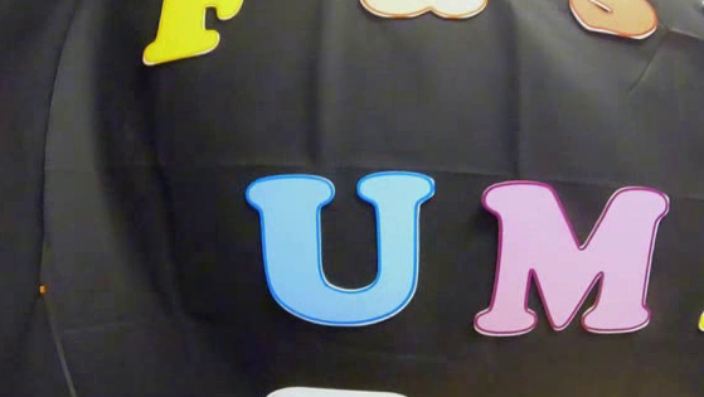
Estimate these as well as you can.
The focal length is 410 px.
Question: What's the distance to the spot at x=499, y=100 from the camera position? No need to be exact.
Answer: 65 cm

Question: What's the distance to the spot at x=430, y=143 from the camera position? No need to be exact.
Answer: 68 cm

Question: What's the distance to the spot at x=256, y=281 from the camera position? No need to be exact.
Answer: 75 cm

